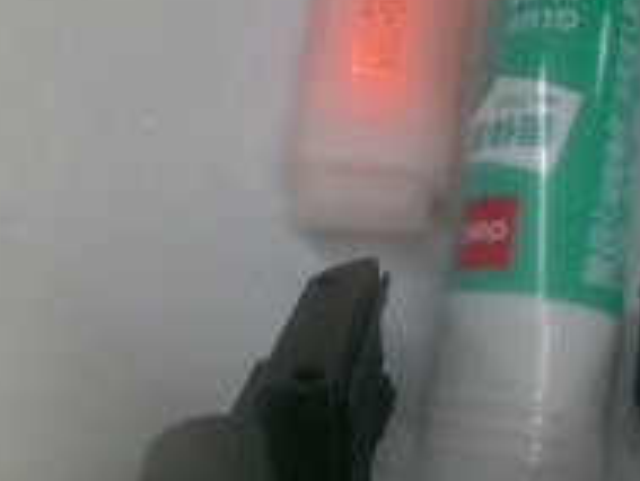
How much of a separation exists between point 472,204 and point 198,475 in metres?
0.052

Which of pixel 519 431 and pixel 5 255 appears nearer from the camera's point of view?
pixel 519 431

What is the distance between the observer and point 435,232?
4.68 inches

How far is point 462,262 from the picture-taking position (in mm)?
97

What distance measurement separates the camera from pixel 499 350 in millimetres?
89

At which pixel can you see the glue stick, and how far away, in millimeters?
(543, 204), 92 millimeters

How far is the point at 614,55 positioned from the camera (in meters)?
0.097

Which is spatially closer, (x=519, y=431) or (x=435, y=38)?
(x=519, y=431)

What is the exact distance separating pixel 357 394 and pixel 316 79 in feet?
0.190

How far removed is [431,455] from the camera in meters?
0.092

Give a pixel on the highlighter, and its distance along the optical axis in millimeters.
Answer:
(384, 38), 113 millimeters

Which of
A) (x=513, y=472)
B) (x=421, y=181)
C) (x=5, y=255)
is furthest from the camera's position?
(x=5, y=255)

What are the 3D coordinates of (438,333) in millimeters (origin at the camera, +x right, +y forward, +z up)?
(15, 94, -12)

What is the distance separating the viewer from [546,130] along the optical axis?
3.72 inches

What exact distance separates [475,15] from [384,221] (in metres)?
0.043

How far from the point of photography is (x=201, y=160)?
130 mm

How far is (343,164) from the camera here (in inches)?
4.35

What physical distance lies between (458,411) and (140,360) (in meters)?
0.056

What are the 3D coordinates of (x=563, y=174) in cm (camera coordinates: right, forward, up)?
(3.2, 9.2, 0.9)
